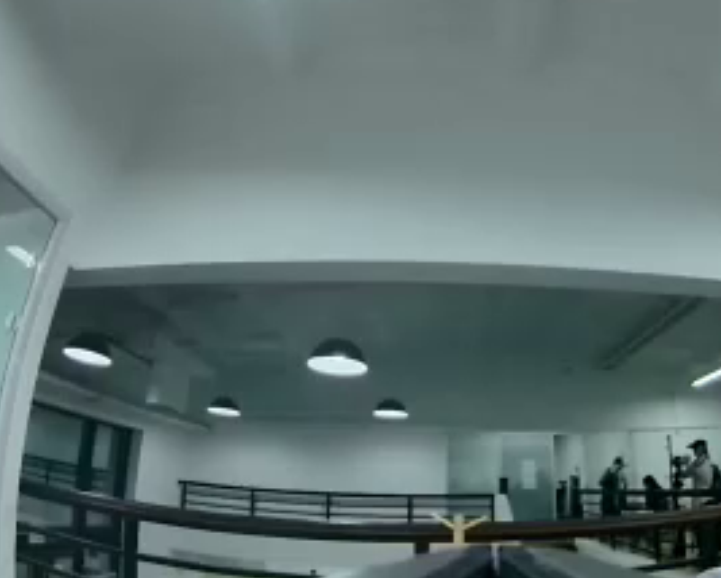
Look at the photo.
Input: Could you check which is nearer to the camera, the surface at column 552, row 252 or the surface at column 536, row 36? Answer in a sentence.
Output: Between the surface at column 552, row 252 and the surface at column 536, row 36, the one closer to the camera is the surface at column 552, row 252.
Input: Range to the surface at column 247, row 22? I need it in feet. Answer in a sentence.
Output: The depth of the surface at column 247, row 22 is 7.2 ft.
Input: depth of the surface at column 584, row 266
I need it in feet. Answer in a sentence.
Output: Seen from the camera, the surface at column 584, row 266 lies at a depth of 5.3 ft.
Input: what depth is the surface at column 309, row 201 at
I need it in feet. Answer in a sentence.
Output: Seen from the camera, the surface at column 309, row 201 lies at a depth of 6.6 ft.
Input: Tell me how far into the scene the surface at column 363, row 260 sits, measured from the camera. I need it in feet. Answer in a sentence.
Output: Relative to the camera, the surface at column 363, row 260 sits at a depth of 5.9 ft.
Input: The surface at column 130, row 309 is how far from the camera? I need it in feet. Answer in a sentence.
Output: The surface at column 130, row 309 sits 16.3 ft from the camera.
